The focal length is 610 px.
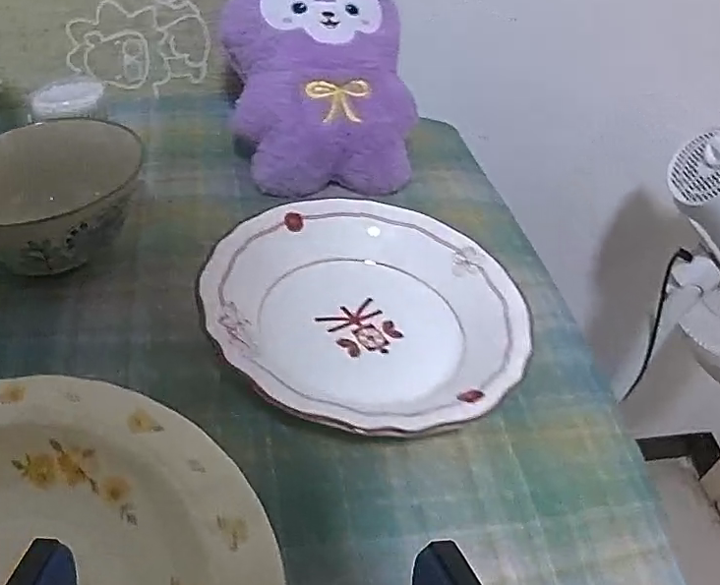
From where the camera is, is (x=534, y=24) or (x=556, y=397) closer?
(x=556, y=397)

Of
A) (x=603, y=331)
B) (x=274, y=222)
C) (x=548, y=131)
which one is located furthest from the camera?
(x=603, y=331)

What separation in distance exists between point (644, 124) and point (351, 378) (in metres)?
0.536

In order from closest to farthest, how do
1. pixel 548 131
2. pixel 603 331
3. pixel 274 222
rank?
pixel 274 222 < pixel 548 131 < pixel 603 331

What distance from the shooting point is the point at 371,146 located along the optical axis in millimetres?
427

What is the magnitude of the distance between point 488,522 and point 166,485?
0.479 feet

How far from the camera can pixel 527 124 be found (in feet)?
2.021

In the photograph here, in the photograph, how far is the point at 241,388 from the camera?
0.974ft

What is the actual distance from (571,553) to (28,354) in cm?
29.7

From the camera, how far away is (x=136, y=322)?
32.0 cm

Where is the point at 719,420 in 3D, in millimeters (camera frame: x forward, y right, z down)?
(1175, 825, 242)

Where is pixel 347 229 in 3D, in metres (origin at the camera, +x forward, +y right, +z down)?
(0.375, -0.007, -0.039)

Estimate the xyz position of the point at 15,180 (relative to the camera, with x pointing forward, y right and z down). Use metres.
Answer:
(0.336, -0.213, -0.079)

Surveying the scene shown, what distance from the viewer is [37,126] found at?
1.139 feet

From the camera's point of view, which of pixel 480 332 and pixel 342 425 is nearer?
pixel 342 425

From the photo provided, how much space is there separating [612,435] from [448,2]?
39.9 cm

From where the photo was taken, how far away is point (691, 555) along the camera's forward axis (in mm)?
1067

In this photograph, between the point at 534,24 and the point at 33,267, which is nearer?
the point at 33,267

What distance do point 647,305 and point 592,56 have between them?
0.428 meters

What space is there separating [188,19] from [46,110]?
17.0cm

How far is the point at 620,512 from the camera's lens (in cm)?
27.7

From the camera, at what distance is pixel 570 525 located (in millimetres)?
267

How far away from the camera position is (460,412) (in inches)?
10.54
